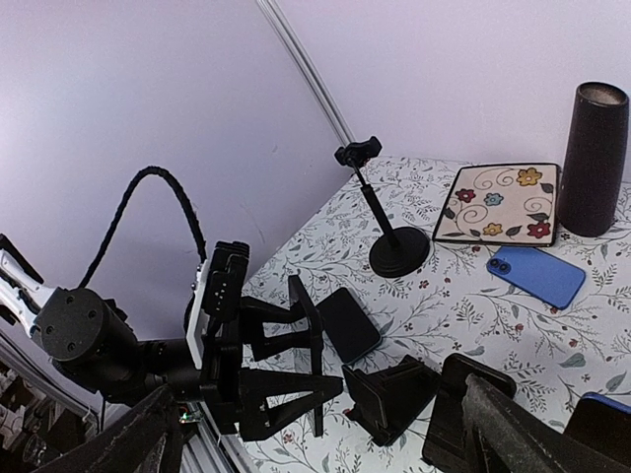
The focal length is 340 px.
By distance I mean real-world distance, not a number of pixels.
If I drew a straight line from pixel column 163, row 32 to pixel column 133, row 275, how long would it be? 554 millimetres
distance camera pixel column 163, row 32 597 millimetres
What's the z-distance of pixel column 133, row 275 from the camera? 684 millimetres
